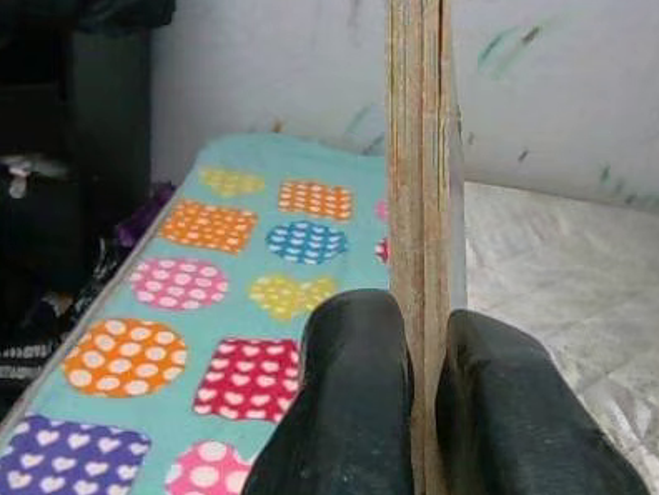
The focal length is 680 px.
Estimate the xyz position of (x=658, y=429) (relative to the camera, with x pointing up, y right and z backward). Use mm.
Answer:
(-201, 366, -717)

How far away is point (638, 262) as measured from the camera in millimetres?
1143

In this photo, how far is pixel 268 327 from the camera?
2.614 feet

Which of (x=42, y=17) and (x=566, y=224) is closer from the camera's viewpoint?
(x=42, y=17)

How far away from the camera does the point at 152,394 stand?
669 mm

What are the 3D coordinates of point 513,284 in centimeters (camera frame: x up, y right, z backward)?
(-5.5, 27.5, -99.2)

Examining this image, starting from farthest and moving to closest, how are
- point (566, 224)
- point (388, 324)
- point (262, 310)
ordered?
point (566, 224), point (262, 310), point (388, 324)

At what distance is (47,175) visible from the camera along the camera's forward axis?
3.639 ft

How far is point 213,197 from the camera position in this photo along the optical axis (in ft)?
3.547

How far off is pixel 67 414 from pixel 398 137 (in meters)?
0.593

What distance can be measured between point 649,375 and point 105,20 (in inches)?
34.48

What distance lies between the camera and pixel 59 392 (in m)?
0.652

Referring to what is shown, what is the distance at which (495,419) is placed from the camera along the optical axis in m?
0.067

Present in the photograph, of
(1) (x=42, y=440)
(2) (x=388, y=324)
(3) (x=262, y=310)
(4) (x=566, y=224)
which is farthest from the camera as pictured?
(4) (x=566, y=224)

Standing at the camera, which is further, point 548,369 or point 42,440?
point 42,440

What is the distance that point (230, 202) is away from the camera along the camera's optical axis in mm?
1073

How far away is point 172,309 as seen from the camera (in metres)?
0.804

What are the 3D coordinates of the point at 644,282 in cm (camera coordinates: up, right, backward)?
(-5.7, 51.7, -107.3)

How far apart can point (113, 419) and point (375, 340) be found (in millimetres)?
603

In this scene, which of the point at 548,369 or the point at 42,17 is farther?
the point at 42,17

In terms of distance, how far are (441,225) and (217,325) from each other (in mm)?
701

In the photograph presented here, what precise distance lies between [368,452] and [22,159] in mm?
1144

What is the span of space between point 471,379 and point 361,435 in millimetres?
17
